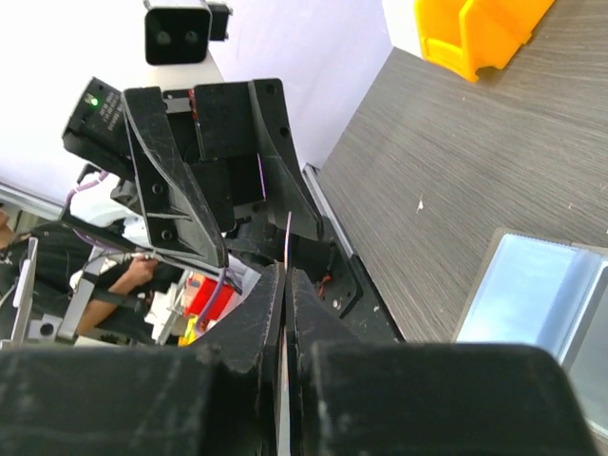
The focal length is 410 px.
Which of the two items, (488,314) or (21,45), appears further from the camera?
(21,45)

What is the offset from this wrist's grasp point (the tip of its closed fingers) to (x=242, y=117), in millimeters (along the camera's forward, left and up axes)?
(131, 35, 93)

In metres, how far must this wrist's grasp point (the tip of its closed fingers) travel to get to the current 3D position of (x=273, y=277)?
0.022

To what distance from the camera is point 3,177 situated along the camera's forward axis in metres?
0.715

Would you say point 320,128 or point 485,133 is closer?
point 485,133

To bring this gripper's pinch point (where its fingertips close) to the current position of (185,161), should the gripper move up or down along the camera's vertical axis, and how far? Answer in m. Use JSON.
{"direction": "up", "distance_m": 0.062}

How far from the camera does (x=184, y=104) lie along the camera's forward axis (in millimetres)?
268

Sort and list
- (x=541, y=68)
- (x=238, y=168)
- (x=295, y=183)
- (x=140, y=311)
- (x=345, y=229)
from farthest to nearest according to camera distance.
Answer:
(x=140, y=311) → (x=345, y=229) → (x=541, y=68) → (x=238, y=168) → (x=295, y=183)

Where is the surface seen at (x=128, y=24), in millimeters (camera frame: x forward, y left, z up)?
(637, 277, 322)

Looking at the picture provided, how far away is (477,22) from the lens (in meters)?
0.376

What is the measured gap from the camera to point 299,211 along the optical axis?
0.246m

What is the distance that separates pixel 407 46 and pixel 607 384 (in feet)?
1.539

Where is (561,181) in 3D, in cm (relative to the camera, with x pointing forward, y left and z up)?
(30.8, -19.1, 3.4)

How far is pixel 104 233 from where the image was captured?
1.872 ft

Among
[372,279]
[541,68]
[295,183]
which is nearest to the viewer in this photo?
[295,183]

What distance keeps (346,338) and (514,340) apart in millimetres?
233

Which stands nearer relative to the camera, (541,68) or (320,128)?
(541,68)

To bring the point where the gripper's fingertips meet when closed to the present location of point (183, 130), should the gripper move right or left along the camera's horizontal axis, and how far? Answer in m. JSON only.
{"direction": "left", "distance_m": 0.073}

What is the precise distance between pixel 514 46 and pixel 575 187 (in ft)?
0.584

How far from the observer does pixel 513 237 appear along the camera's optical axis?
305 millimetres

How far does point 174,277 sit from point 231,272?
0.682 metres

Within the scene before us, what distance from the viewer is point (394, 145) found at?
0.551 metres

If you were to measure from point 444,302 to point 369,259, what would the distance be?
0.145m

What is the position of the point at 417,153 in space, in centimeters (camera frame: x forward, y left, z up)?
(49.4, -13.5, 8.9)

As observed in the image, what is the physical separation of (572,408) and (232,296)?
35.57 inches

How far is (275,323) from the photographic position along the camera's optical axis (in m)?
0.092

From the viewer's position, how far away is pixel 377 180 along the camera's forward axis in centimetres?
55.6
